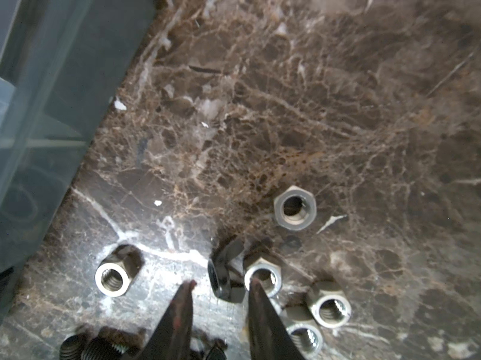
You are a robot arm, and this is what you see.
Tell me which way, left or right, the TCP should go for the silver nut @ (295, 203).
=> I'm going with right.
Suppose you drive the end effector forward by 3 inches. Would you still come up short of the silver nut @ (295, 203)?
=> no
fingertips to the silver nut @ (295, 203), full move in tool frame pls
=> Go 1.7 inches right, 1.0 inches up and 1.4 inches forward.
